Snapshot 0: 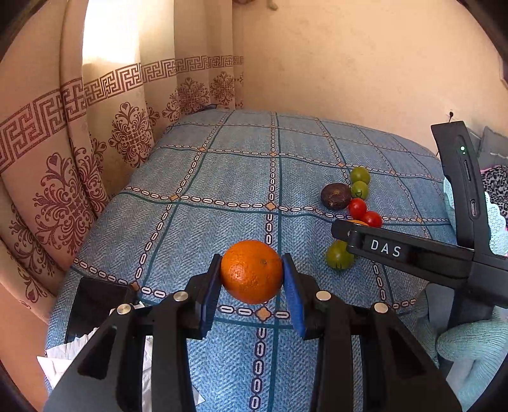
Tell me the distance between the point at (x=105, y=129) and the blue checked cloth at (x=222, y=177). 0.273 metres
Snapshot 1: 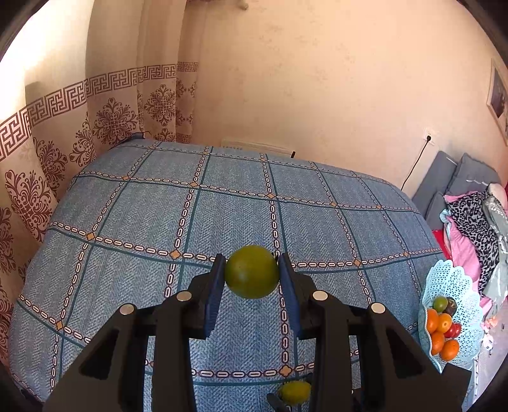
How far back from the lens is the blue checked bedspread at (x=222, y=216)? 0.273 metres
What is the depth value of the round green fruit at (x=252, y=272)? 0.108 metres
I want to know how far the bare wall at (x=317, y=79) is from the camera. 0.788 metres
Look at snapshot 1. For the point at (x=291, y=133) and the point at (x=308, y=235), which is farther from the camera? the point at (x=291, y=133)
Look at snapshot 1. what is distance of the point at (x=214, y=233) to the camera 0.249 metres
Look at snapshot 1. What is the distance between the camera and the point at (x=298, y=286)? 0.089 metres
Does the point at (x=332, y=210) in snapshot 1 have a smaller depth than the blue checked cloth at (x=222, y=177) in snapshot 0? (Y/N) N
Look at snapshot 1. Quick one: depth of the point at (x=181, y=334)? 0.057 metres
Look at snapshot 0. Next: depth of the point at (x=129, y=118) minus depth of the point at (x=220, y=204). 0.039 metres
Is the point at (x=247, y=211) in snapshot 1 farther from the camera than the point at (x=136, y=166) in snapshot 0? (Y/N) N
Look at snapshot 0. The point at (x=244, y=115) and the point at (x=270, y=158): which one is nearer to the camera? the point at (x=270, y=158)
